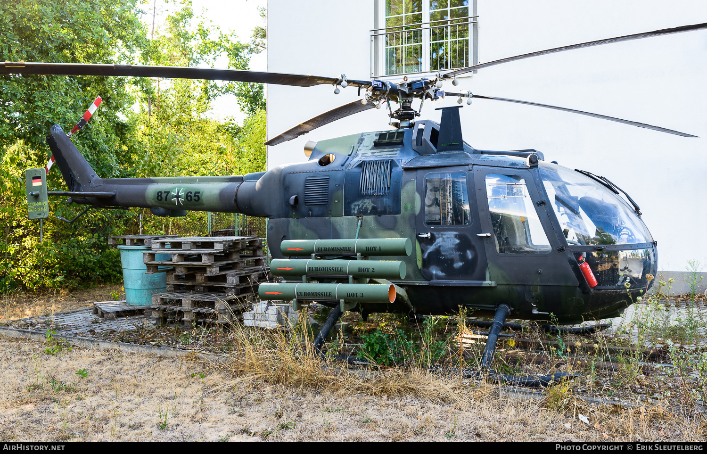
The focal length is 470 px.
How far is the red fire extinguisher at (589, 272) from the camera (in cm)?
462.1
